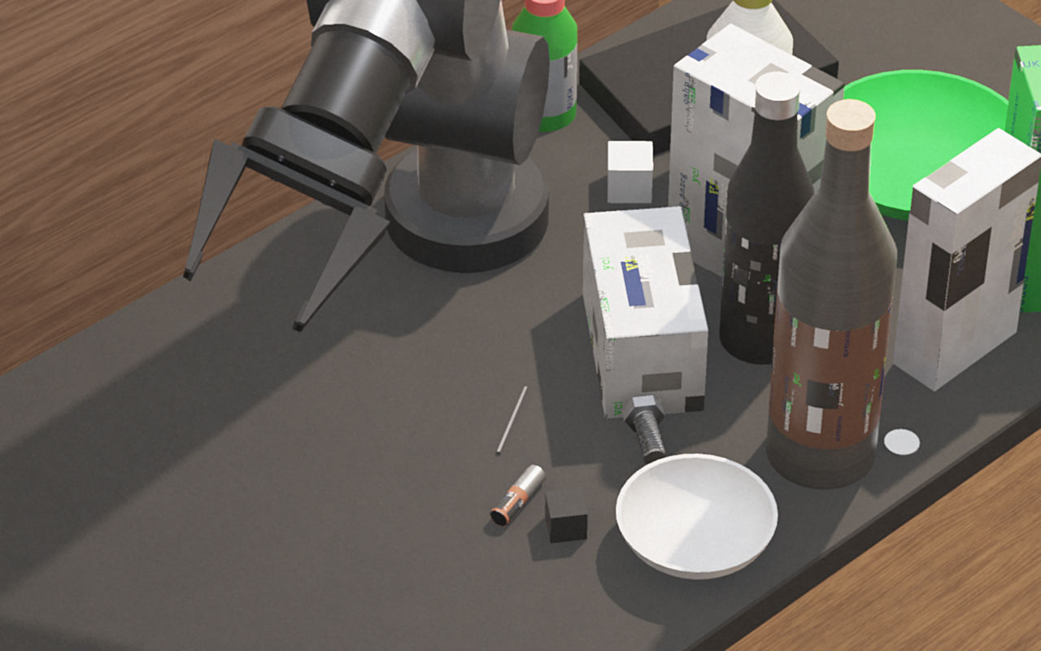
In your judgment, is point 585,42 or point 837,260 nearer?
point 837,260

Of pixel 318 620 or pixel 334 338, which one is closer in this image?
pixel 318 620

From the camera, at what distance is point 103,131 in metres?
2.509

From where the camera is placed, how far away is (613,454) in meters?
2.166

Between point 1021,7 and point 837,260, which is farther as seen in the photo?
point 1021,7

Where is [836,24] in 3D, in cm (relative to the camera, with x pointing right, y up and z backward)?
(25.4, 24.2, -251.5)

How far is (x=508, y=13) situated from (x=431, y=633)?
2.889 feet

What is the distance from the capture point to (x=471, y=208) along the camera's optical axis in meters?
2.288

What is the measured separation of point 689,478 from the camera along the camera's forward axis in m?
2.127

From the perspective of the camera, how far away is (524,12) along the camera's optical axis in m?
2.367

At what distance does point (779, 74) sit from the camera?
2.102 meters

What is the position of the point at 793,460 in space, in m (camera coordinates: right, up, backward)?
(0.186, -0.092, -2.132)

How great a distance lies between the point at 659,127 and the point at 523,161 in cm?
16.6

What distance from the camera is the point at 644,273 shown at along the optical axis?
2.184 m

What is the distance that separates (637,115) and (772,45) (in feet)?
0.496

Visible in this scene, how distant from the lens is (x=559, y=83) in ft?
7.839

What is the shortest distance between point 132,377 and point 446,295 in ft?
0.777

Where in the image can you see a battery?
[517,495]
